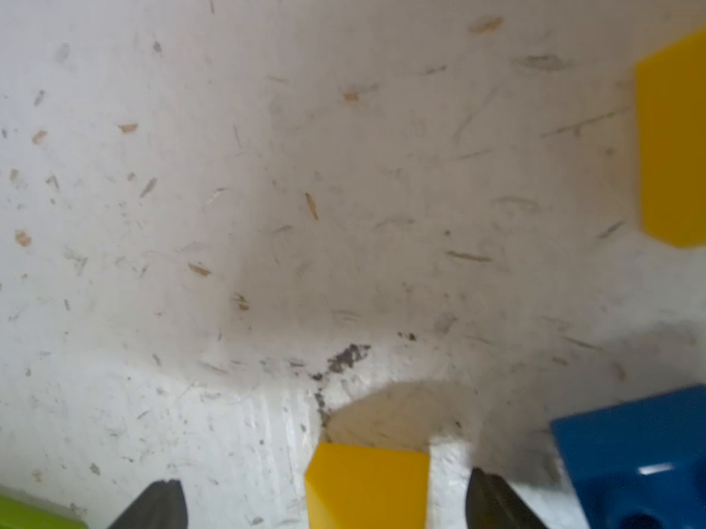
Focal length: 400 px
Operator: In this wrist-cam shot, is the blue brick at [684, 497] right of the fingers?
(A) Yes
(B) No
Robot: A
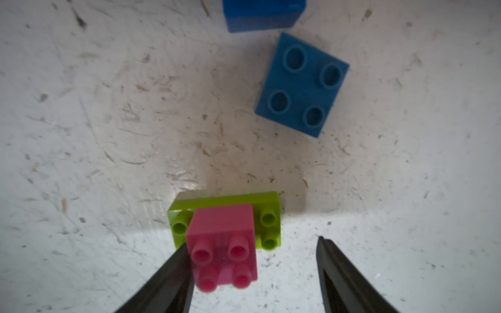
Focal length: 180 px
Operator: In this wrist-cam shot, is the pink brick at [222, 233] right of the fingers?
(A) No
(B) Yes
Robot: A
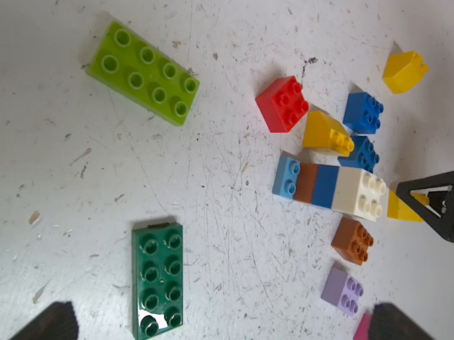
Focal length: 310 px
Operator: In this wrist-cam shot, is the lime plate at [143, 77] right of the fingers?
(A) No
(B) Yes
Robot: A
